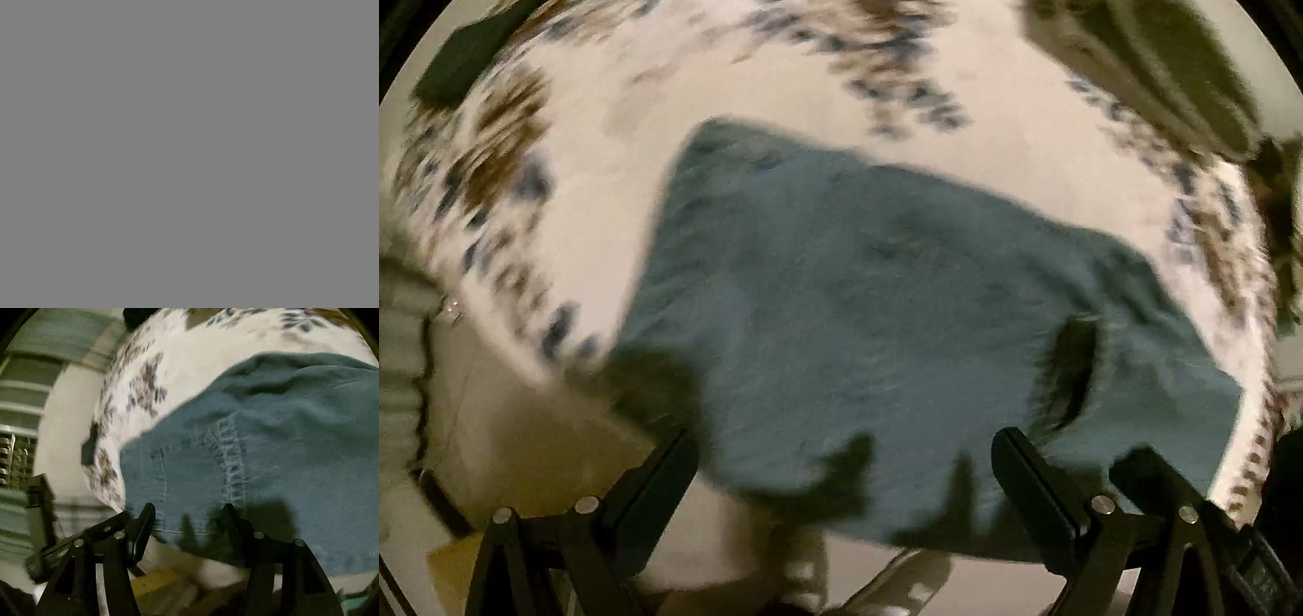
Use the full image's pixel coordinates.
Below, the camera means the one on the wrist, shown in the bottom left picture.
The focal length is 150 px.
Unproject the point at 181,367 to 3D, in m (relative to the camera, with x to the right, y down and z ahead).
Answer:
(-0.015, -0.192, 0.225)

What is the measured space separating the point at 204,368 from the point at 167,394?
8.8cm

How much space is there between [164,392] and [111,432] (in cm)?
31.0

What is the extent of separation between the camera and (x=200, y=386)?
18.8 centimetres

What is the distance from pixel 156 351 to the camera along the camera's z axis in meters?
0.303

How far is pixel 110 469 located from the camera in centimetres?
43.2

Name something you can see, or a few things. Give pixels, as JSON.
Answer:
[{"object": "pants", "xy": [272, 450]}]

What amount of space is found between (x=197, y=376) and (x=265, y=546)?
9.04 inches

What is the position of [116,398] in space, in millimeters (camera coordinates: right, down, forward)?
(-278, -271, 464)

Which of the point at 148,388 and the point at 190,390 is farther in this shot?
the point at 148,388

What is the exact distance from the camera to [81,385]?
0.942m

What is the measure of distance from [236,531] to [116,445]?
432 mm

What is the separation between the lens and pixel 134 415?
33.4cm

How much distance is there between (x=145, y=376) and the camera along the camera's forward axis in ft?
1.059

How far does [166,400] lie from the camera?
0.248 meters

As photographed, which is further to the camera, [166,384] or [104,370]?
[104,370]

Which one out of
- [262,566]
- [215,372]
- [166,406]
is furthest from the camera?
[166,406]

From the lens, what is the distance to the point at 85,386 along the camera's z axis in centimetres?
97.3
